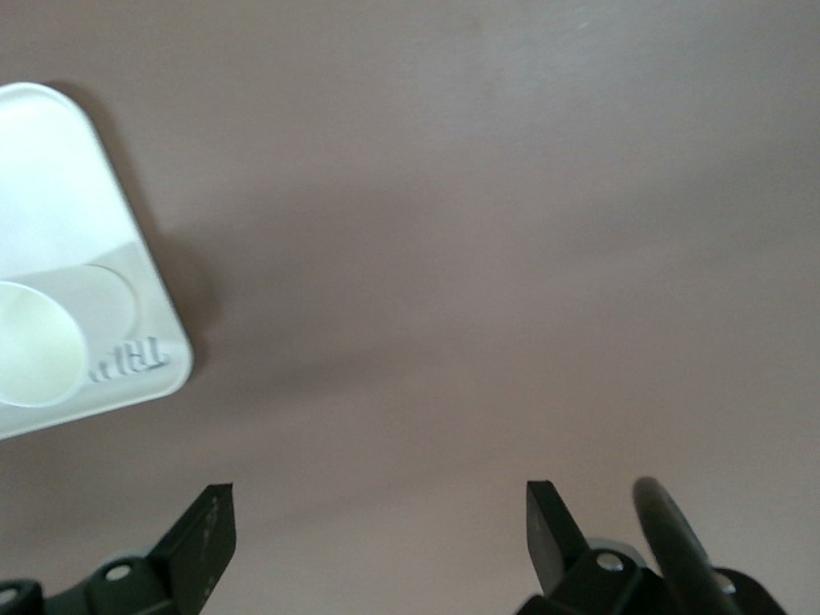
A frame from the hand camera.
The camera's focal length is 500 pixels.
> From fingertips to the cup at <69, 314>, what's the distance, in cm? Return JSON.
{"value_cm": 21.4}
